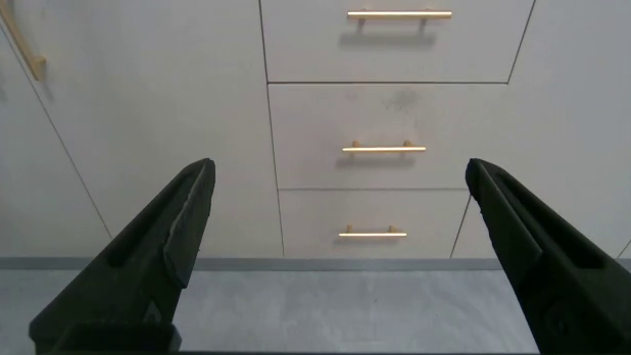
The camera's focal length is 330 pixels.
Out of the spot at pixel (x=276, y=212) and the spot at pixel (x=207, y=22), which one is the farther away?
=> the spot at pixel (x=276, y=212)
How far does the spot at pixel (x=115, y=168) lie from the point of view of this shot? Measure in inches.
=> 27.2in
I need the actual distance from the spot at pixel (x=276, y=212) to the spot at pixel (x=167, y=161), not the on-screen one. Measure in inches.
=> 9.9in
Say the depth of the spot at pixel (x=11, y=43). Measure in inches.
=> 21.2in
Is it the spot at pixel (x=167, y=161) or the spot at pixel (x=304, y=81) that's closer to the camera?
=> the spot at pixel (x=304, y=81)
Measure how far the spot at pixel (x=206, y=147) and the spot at pixel (x=207, y=22) are from each other. Measure in inches.
=> 9.2in
I'd like the distance from the camera to the spot at pixel (x=206, y=147). Measure in inches.
=> 25.7in
dist the spot at pixel (x=11, y=43) to the spot at pixel (x=115, y=168)? Measure in inches.
=> 10.3in
